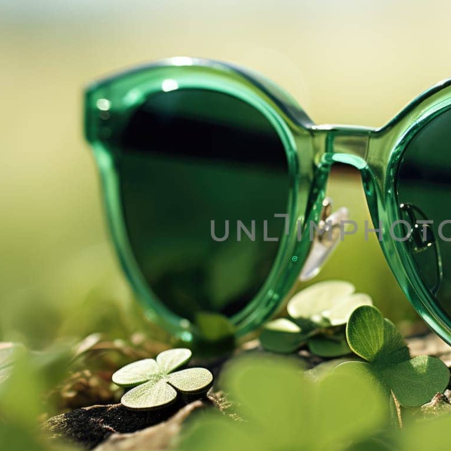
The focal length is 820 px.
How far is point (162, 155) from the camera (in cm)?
22.3
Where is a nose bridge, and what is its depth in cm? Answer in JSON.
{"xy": [344, 144], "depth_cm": 18.9}
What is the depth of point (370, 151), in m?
0.182
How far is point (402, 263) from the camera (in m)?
0.177
